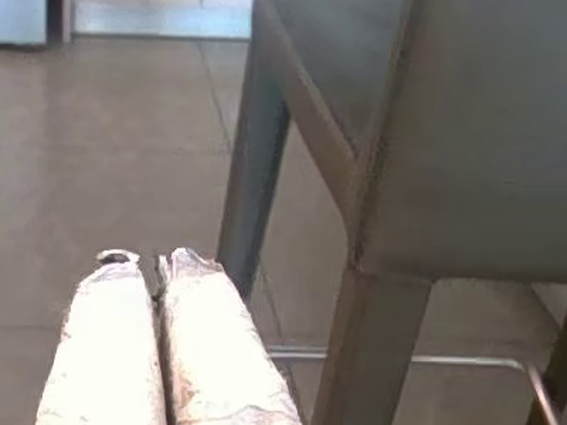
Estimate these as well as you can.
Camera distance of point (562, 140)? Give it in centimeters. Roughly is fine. Approx. 47 cm.
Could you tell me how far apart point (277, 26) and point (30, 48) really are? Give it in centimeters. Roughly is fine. Approx. 161 cm.
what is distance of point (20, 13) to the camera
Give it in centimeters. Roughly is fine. Approx. 212 cm.
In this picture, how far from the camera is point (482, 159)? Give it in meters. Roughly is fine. Approx. 0.47 m.
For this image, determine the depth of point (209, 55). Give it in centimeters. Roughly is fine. Approx. 225 cm.
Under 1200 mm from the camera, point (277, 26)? Yes.
